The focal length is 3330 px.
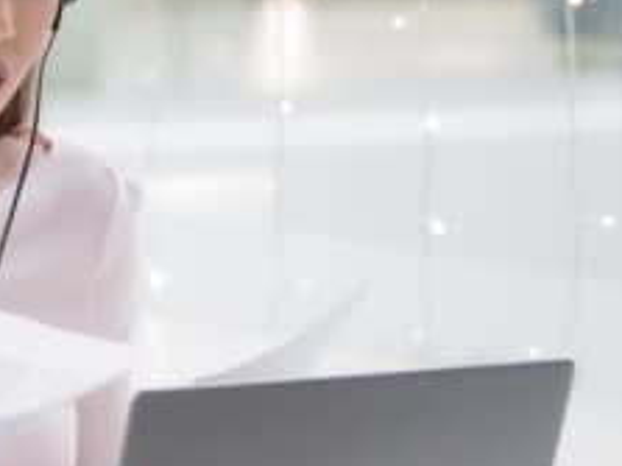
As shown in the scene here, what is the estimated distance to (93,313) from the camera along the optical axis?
7.31ft

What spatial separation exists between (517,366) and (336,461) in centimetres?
11

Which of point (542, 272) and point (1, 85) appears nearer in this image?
point (1, 85)

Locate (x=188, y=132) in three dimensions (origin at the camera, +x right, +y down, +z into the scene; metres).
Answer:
(-0.27, -0.22, 7.29)

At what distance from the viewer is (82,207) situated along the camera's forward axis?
2.24 meters

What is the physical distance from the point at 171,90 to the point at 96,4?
39cm

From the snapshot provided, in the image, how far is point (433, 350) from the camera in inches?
147

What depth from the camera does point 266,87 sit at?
8806 millimetres

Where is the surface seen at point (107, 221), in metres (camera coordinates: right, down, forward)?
(-0.14, -0.01, 2.24)

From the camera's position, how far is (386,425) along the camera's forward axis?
166cm

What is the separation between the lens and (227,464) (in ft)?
5.32

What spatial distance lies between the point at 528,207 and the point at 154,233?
0.93m

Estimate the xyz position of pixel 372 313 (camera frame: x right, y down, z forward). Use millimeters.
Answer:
(104, 137, 5650)

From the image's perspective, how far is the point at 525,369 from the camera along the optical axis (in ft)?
5.58

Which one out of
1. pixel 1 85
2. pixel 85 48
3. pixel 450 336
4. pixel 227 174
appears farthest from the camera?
pixel 85 48

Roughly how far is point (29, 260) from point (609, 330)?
250cm

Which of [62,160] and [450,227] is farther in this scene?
[450,227]

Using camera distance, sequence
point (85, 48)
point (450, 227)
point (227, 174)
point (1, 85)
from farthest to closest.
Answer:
point (85, 48) > point (227, 174) > point (450, 227) > point (1, 85)

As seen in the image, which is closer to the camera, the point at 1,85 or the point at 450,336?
the point at 1,85

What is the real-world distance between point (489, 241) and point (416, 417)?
11.6 ft

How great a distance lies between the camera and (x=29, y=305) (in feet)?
7.19

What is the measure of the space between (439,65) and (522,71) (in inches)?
14.3

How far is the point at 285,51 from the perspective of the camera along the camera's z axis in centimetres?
400
